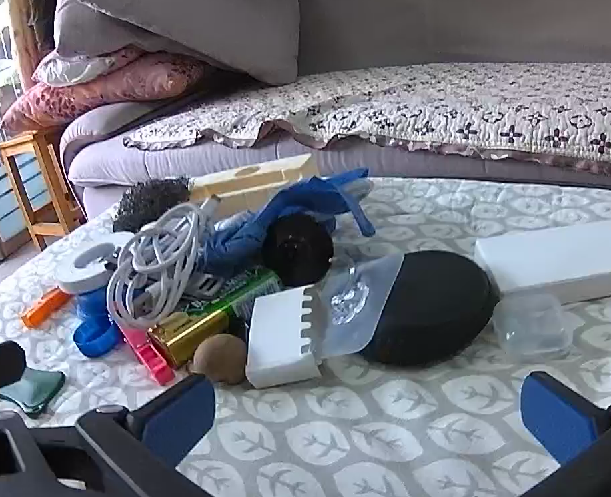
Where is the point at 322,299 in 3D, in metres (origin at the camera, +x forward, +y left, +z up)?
(0.186, -0.006, -0.019)

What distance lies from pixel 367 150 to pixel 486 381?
0.513 meters

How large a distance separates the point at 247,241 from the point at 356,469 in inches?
4.75

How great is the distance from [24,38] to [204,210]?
1.403 meters

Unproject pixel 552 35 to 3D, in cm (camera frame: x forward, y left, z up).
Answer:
(91.9, -52.3, 47.5)

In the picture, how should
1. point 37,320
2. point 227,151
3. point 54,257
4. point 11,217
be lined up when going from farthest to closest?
point 11,217, point 227,151, point 54,257, point 37,320

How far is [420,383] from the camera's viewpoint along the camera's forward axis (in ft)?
0.522

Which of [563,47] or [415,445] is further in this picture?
[563,47]

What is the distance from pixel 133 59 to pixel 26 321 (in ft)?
2.930

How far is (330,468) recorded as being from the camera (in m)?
0.137

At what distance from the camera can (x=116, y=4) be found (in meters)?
0.872

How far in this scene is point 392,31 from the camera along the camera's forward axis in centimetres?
111.0

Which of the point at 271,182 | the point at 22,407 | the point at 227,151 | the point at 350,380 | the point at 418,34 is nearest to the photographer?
the point at 350,380

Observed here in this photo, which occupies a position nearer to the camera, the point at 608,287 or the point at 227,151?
the point at 608,287

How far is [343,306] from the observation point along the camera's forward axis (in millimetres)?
176

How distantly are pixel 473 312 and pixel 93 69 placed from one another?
41.34 inches

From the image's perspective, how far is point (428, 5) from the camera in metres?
1.042

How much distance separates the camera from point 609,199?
0.235 meters

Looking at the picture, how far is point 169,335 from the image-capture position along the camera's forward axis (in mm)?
199

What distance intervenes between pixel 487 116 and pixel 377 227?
38.1 cm

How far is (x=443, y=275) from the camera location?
0.175 m

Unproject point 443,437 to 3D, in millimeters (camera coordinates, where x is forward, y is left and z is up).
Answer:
(137, -40, -56)

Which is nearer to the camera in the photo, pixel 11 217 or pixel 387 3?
pixel 387 3
